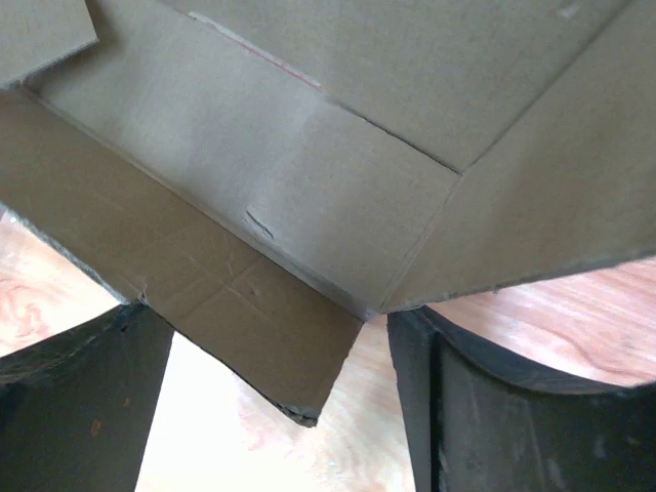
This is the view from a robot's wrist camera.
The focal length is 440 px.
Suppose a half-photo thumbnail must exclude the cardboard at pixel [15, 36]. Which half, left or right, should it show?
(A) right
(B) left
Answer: A
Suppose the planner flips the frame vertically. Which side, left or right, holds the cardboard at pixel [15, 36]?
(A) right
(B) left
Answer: B
